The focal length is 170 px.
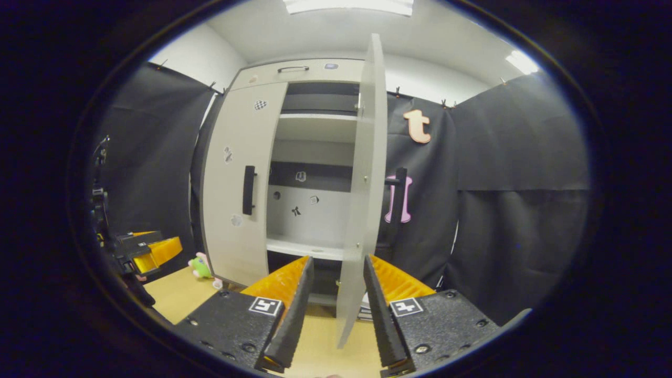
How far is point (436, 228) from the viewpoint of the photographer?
0.940 m

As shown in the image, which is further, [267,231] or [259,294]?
[267,231]

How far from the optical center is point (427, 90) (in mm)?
992

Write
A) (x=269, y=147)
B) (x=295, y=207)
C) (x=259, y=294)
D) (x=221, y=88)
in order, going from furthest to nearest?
(x=221, y=88) > (x=295, y=207) > (x=269, y=147) > (x=259, y=294)

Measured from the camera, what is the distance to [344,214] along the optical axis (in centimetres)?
71.3

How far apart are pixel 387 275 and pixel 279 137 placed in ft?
2.353

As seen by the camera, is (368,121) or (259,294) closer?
(259,294)

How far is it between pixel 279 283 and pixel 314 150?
67.6cm

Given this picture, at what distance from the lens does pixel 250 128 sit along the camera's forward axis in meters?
0.427

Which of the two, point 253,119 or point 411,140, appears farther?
point 411,140

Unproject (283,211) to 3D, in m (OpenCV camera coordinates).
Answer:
(-0.245, 0.094, 0.730)

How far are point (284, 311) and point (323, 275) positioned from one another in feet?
2.254

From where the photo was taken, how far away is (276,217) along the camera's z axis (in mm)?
730

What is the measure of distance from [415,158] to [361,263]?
0.969 meters

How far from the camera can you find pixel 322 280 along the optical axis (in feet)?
2.083

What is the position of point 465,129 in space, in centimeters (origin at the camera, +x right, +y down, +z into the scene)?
(86.7, -48.4, 82.1)

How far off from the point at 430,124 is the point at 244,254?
4.403 feet

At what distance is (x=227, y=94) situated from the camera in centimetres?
42.7

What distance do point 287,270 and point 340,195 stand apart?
23.63 inches

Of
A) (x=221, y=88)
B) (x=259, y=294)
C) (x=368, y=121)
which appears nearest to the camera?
(x=259, y=294)

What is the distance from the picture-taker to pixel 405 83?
3.311ft

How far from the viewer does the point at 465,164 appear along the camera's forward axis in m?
0.838

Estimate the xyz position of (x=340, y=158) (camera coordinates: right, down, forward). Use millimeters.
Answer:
(13, -168, 705)
